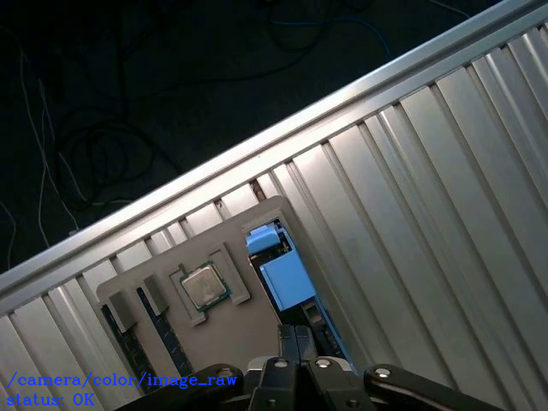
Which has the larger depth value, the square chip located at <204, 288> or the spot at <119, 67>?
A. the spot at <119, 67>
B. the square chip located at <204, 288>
A
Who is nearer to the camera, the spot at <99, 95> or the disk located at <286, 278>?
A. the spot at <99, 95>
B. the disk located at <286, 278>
B
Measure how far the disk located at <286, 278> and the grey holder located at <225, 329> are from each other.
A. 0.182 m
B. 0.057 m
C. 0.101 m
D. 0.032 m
A
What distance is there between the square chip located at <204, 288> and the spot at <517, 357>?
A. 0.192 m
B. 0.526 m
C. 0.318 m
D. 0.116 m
C
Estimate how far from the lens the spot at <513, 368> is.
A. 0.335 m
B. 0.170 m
A
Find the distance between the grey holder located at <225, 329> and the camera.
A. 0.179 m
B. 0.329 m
B
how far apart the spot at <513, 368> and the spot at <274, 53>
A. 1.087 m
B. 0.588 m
A
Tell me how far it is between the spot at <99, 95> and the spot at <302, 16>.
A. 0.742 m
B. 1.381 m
A
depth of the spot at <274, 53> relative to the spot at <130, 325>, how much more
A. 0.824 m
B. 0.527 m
A
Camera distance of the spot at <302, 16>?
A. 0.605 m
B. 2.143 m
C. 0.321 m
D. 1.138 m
D
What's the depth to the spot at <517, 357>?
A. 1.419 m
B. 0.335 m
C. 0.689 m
B
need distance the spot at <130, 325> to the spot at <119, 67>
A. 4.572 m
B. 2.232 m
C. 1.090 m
C
